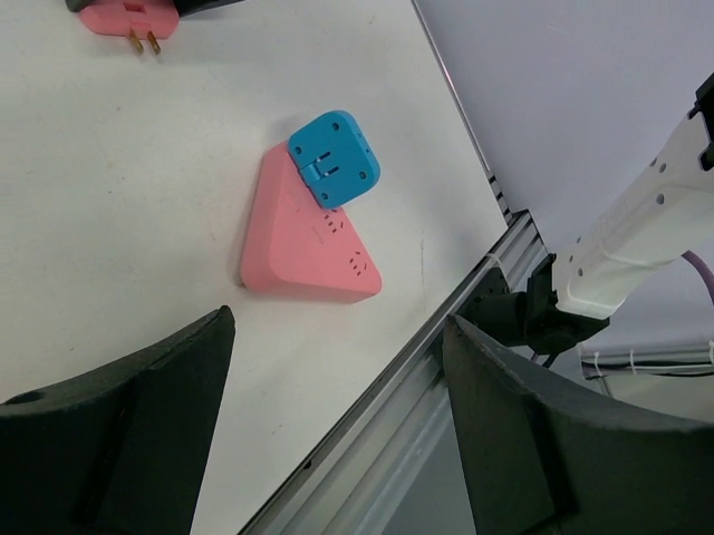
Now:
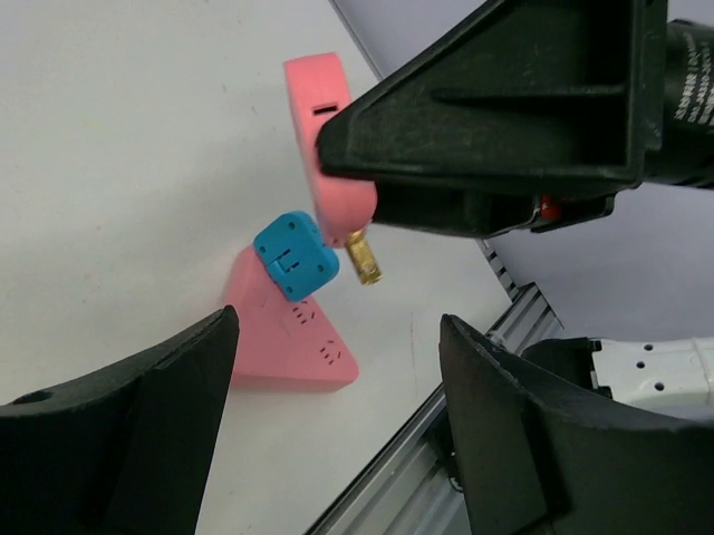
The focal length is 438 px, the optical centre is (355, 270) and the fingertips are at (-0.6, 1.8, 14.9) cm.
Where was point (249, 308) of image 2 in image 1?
[284, 212]
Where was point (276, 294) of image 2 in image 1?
[309, 200]
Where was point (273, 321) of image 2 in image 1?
[308, 227]
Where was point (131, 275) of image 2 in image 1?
[157, 167]
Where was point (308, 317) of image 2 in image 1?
[338, 226]
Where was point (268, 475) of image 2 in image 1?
[295, 378]
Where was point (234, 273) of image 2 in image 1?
[263, 174]
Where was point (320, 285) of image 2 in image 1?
[359, 194]
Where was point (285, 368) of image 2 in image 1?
[317, 276]
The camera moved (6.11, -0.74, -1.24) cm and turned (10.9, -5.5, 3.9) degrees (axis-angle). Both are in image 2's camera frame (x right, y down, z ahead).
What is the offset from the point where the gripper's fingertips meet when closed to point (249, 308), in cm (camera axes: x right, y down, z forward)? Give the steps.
Match in image 1: (284, 212)
Lens distortion: small
Without the rotation = (284, 212) rotated by (-10.9, 5.5, -3.9) degrees = (326, 299)
Shift in x = 326 - 249 = 77 px
Pixels from centre = 326 - 355 = -29 px
Depth = (focal length × move right - pixels from centre × move ahead) / shift = (438 × 6.11 - (-29) × (-1.24)) / 77 = (2676.18 - 35.96) / 77 = 2640.22 / 77 = 34.3 cm
Right of the camera = (x - centre x) × depth / focal length = (249 - 355) × 34.3 / 438 = -8.3 cm
Down from the camera = (y - centre y) × depth / focal length = (308 - 270) × 34.3 / 438 = 3.0 cm
From the fingertips = (right, down, depth) - fingertips = (-8.3, 3.0, 34.3) - (-0.6, 1.8, 14.9) = (-7.7, 1.2, 19.4) cm
Between the fingers? no
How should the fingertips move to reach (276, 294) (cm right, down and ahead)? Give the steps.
Match in image 1: (309, 200)
Lens distortion: small
Without the rotation = (309, 200) rotated by (-10.9, 5.5, -3.9) degrees = (350, 286)
Shift in x = 350 - 276 = 74 px
Pixels from centre = 350 - 355 = -5 px
Depth = (focal length × move right - pixels from centre × move ahead) / shift = (438 × 6.11 - (-5) × (-1.24)) / 74 = (2676.18 - 6.2) / 74 = 2669.98 / 74 = 36.1 cm
Right of the camera = (x - centre x) × depth / focal length = (276 - 355) × 36.1 / 438 = -6.5 cm
Down from the camera = (y - centre y) × depth / focal length = (294 - 270) × 36.1 / 438 = 2.0 cm
From the fingertips = (right, down, depth) - fingertips = (-6.5, 2.0, 36.1) - (-0.6, 1.8, 14.9) = (-5.9, 0.2, 21.2) cm
Between the fingers? no
